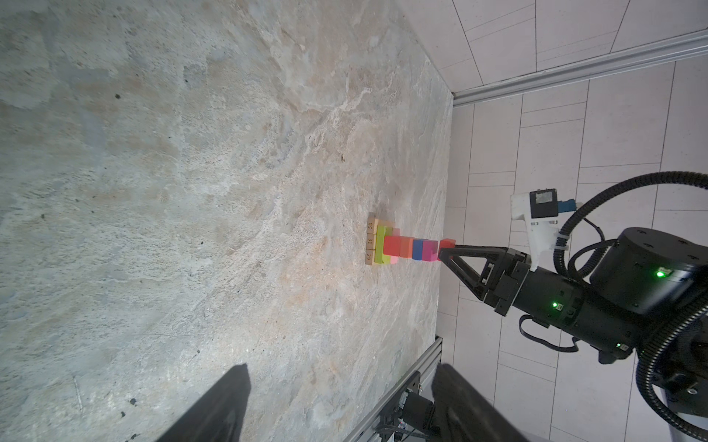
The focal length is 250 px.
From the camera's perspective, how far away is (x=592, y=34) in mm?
525

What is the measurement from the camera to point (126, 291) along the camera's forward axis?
0.586ft

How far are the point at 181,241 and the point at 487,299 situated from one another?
0.35 metres

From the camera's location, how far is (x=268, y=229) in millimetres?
269

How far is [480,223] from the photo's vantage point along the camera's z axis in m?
0.77

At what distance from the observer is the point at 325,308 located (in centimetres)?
35.5

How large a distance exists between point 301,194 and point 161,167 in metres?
0.14

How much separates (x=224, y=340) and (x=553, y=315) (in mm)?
362

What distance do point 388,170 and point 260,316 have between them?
12.95 inches

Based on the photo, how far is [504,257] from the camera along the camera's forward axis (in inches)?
12.08

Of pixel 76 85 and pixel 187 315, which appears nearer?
pixel 76 85

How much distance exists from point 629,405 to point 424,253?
68.3cm

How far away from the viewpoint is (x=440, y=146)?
68.7 cm

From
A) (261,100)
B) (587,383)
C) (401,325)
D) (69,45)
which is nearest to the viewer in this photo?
(69,45)

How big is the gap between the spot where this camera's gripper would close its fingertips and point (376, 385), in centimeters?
47.1

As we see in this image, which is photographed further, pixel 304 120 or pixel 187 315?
pixel 304 120

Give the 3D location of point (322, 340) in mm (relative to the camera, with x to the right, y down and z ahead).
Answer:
(-28, 141, 354)

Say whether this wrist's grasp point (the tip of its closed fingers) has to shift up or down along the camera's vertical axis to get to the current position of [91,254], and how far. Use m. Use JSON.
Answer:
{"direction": "up", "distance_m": 0.040}

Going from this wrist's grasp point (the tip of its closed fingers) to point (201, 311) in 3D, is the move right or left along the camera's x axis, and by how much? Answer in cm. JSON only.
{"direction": "left", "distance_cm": 12.4}

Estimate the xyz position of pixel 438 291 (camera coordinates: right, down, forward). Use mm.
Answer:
(310, 167, 785)

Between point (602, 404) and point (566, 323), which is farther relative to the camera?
point (602, 404)

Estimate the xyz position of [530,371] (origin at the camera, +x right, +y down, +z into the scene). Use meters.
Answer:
(0.536, 0.360, 0.696)

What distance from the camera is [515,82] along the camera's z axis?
26.99 inches

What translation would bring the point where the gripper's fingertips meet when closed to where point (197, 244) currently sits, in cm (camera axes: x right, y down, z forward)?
(-12.3, -4.4, 12.0)

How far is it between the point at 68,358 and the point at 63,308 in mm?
31

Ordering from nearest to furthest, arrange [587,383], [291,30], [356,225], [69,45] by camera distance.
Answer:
[69,45] < [291,30] < [356,225] < [587,383]

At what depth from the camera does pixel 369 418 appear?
47.9cm
